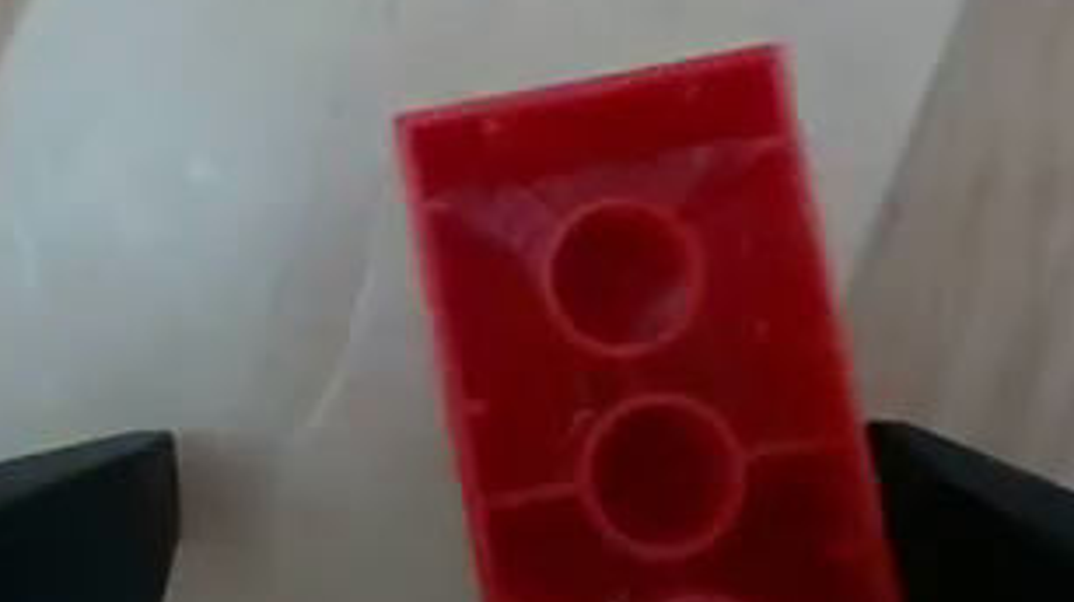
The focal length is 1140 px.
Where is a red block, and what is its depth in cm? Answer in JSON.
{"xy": [652, 411], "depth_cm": 8.3}
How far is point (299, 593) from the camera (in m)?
0.105
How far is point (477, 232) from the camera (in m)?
0.085
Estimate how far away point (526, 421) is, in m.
0.084
